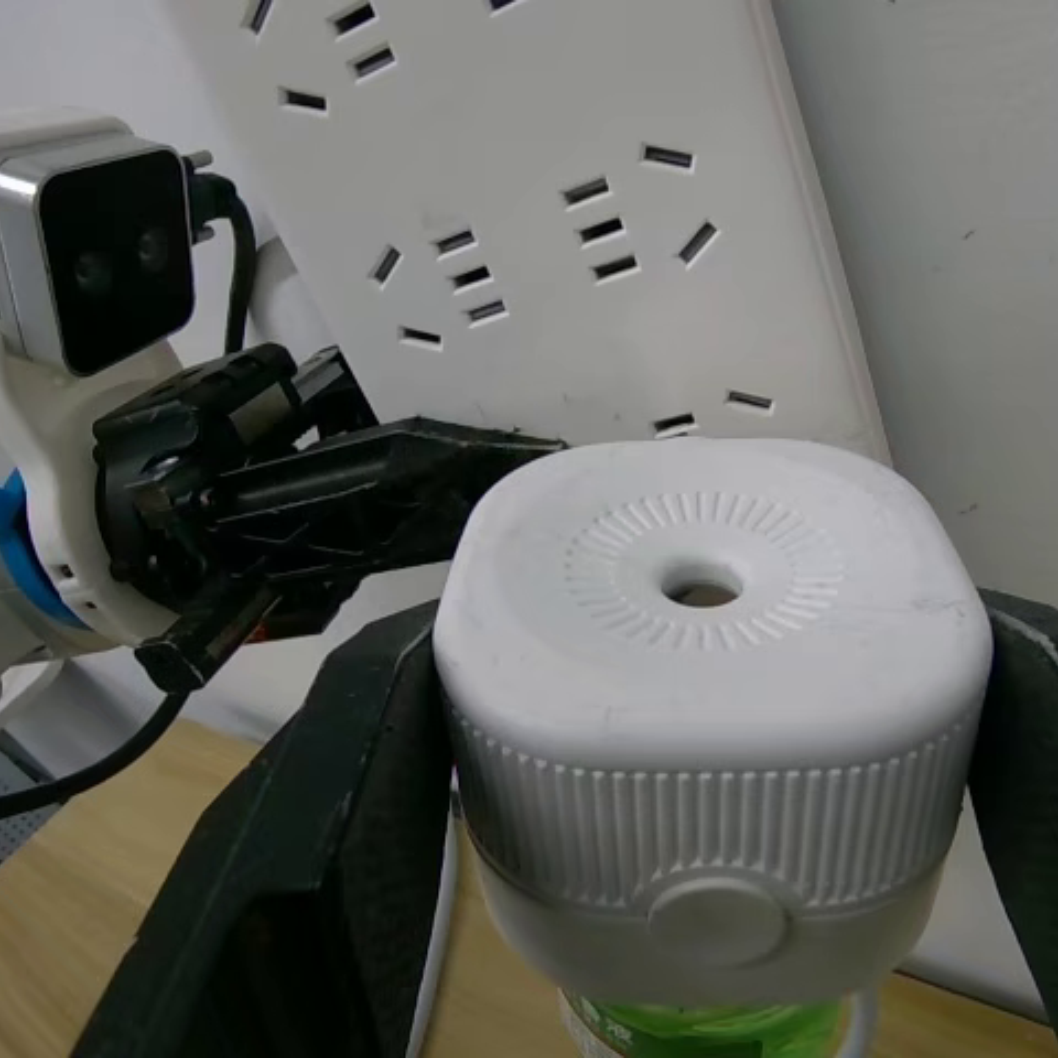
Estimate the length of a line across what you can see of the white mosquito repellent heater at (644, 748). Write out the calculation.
Real span: about 4.9 cm
Opposite edges: (452, 748), (973, 748)
Span in pixels = 973 - 452 = 521 px
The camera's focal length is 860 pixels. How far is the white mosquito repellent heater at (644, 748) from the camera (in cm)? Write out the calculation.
Depth = focal length * real span / span in pixels = 860 * 4.9 / 521 = 8.1 cm
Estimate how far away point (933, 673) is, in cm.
7.5
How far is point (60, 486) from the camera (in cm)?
17.2
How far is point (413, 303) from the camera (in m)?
0.152
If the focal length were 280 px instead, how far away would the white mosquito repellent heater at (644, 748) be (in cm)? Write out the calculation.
Depth = focal length * real span / span in pixels = 280 * 4.9 / 521 = 2.6 cm
